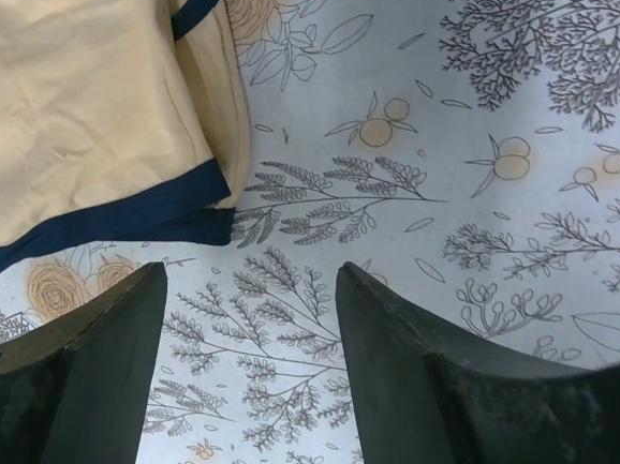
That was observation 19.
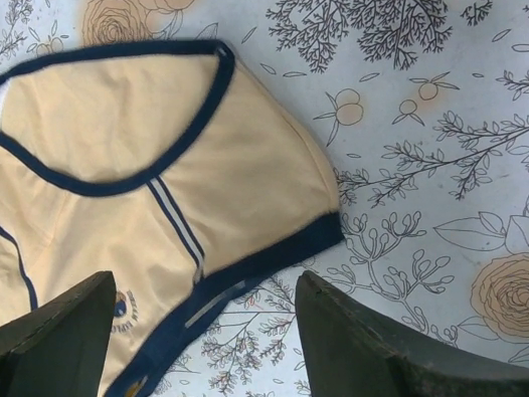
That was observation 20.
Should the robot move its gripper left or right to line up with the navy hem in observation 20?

left

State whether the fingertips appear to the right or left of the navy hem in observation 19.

right

